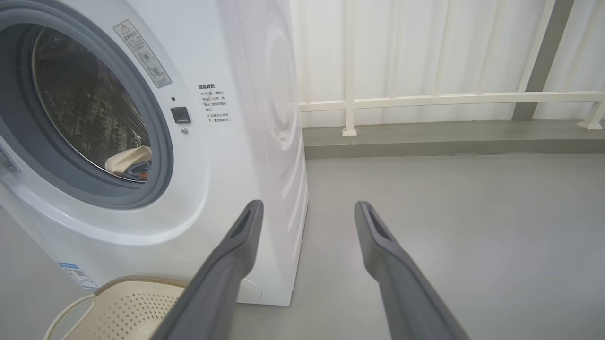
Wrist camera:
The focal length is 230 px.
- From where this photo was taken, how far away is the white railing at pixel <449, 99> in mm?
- 1129 mm
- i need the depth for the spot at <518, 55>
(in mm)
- 997 mm
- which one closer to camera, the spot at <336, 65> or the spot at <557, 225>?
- the spot at <557, 225>
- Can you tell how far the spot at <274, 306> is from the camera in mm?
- 566 mm
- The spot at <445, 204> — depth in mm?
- 820 mm
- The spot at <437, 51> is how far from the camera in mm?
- 1043 mm
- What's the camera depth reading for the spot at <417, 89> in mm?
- 1146 mm
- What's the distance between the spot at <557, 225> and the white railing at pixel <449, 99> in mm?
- 717 mm
